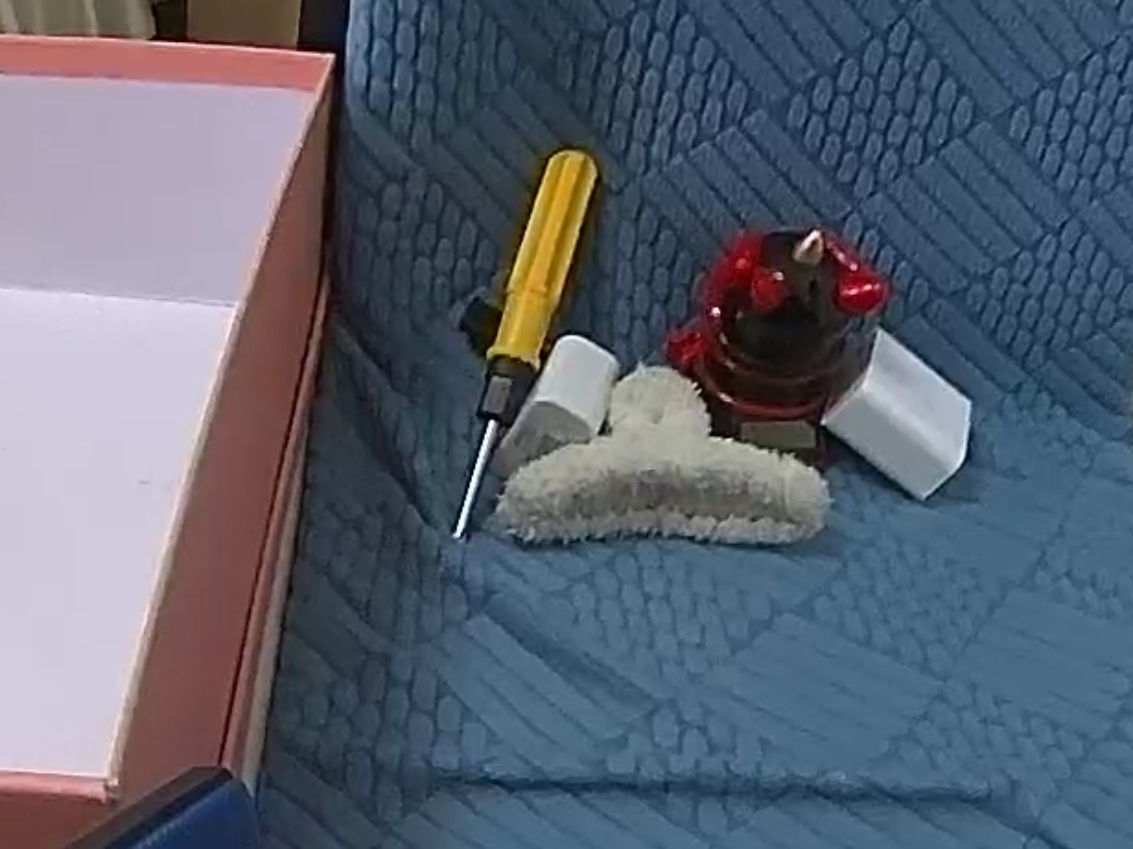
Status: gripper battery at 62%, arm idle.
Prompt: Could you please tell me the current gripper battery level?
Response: It is 62%.

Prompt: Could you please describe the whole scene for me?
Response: A small group of items, including a screwdriver, two white blocks, a fluffy cream-coloured object and a shiny red and dark object, lies on a blue patterned fabric. To the left is an open box with a pinkish outside and a pale interior.

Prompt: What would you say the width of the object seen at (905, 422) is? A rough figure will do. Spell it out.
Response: Two inches.

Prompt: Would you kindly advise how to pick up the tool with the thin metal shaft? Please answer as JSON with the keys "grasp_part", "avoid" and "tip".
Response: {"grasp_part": "handle", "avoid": "the tip of the metal shaft", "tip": "close the gripper across the narrow width of the handle and lift gently without bumping the nearby items"}

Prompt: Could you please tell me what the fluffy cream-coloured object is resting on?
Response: It is resting on a blue, textured fabric.

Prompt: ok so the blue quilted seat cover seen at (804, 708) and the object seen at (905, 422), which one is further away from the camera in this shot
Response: The object seen at (905, 422).

